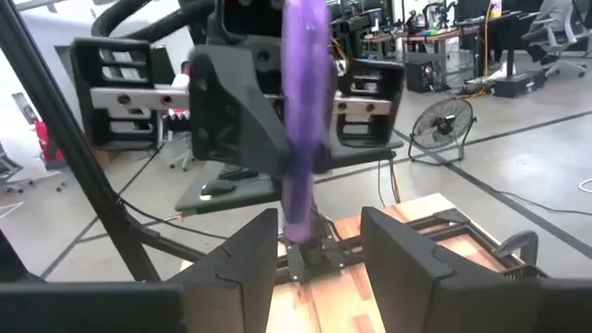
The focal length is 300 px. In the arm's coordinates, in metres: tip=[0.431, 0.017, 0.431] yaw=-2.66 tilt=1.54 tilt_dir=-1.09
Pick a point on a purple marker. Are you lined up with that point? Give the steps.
Purple marker: pixel (303, 139)
Spot straight below the gripper: (322, 219)
Error right in the image: about 0.000 m
Error up in the image: about 0.007 m
Image right, in the arm's axes = (cos(yaw), sin(yaw)) = (cos(-2.66), sin(-2.66)) = (-0.886, -0.463)
Image up, in the arm's axes = (-sin(yaw), cos(yaw)) = (0.463, -0.886)
Move = error right * image right + error up * image up = 0.000 * (-0.886, -0.463) + 0.007 * (0.463, -0.886) = (0.003, -0.006) m
New position = tip + move = (0.431, 0.017) + (0.003, -0.006) = (0.434, 0.011) m
Distance to move = sqrt(0.003^2 + (-0.006)^2) = 0.007 m
Lined up (within 0.02 m)? 0.007 < 0.02, so yes
